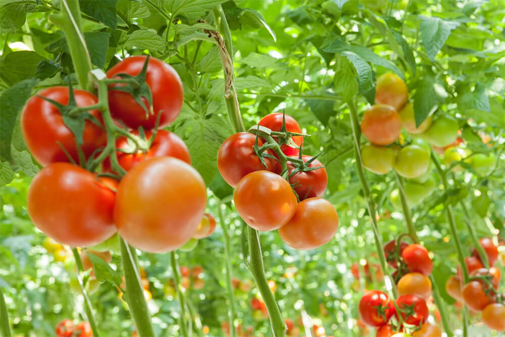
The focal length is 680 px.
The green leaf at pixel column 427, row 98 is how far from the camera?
106.0 centimeters or so.
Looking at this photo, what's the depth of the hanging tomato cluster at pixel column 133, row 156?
56.8 centimeters from the camera.
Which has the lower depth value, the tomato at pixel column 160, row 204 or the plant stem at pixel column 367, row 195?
The tomato is closest.
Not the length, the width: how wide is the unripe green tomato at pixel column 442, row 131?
roughly 6.2 centimeters
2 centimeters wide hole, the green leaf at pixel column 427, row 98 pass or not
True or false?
false
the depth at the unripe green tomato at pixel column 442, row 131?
Estimated at 117.8 centimeters.
